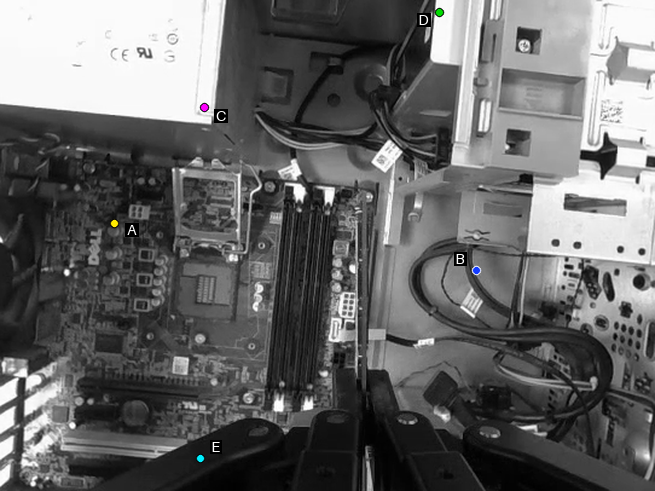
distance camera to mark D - 206 millimeters
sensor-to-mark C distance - 206 millimeters
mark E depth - 94 millimeters
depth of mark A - 346 millimeters
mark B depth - 365 millimeters
